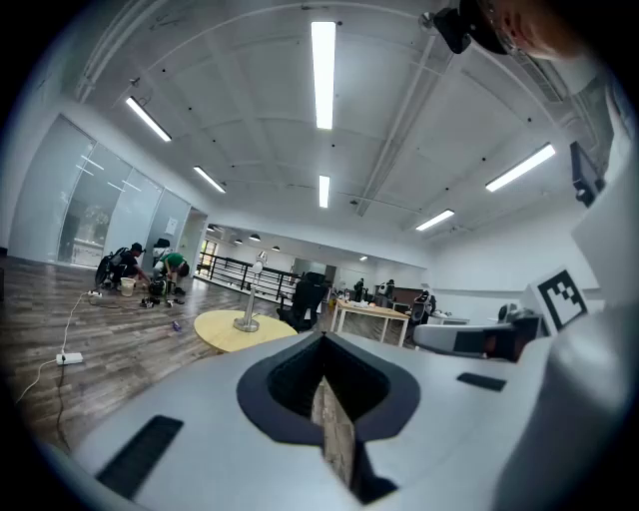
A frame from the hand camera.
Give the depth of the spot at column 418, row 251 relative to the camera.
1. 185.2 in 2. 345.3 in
1. 185.2 in
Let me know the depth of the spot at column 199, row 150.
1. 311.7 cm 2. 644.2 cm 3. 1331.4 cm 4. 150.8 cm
1. 311.7 cm
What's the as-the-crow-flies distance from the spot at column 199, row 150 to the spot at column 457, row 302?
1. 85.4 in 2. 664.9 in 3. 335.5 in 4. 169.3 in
3. 335.5 in
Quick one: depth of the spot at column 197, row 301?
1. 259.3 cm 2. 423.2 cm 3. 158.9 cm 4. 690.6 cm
1. 259.3 cm
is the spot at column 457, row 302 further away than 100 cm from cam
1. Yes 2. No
1. Yes
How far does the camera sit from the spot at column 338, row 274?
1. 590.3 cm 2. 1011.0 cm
1. 590.3 cm
